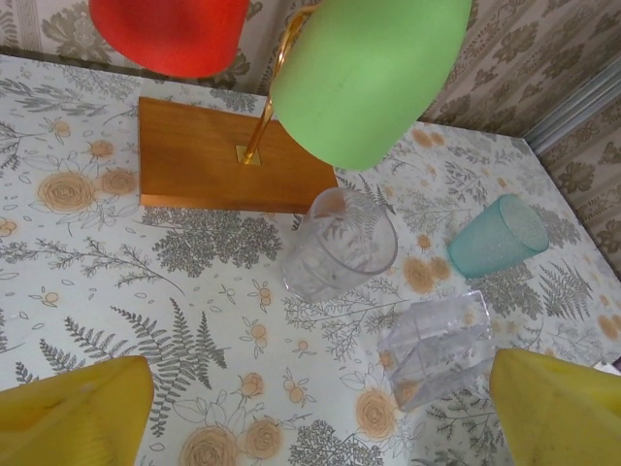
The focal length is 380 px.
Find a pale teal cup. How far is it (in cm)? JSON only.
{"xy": [507, 233], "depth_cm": 40.6}
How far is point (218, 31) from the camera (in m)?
0.200
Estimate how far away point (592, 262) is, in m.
0.665
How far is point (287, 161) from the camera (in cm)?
42.3
